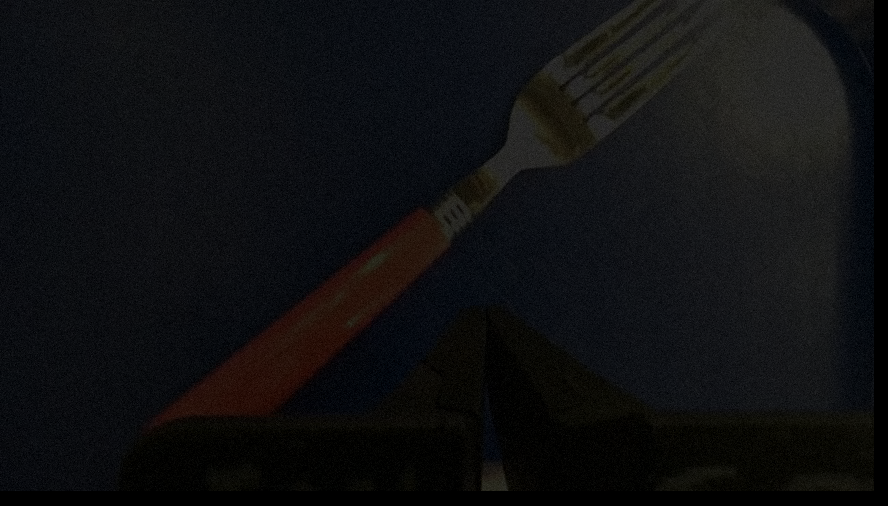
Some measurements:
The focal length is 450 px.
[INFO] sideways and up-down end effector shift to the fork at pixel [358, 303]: 3.2 cm left, then 0.4 cm up
